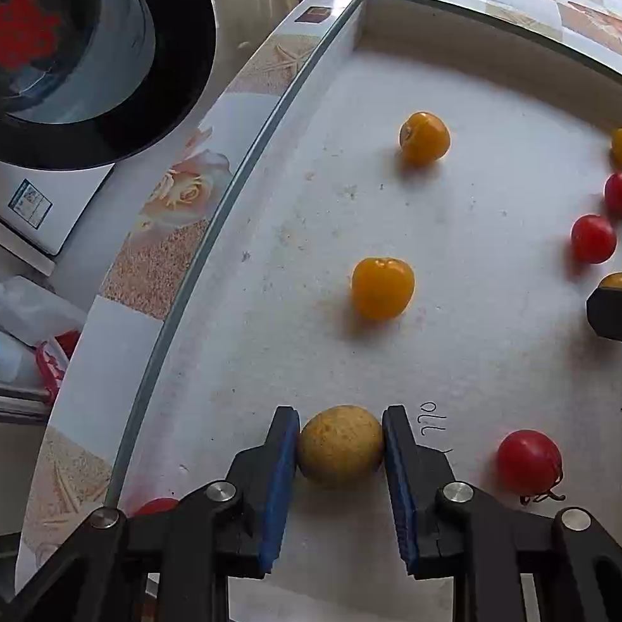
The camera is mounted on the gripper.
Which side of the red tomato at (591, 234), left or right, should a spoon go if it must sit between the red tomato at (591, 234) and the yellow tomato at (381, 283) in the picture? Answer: Left.
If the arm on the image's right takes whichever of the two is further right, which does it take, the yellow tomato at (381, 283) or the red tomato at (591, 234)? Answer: The red tomato.
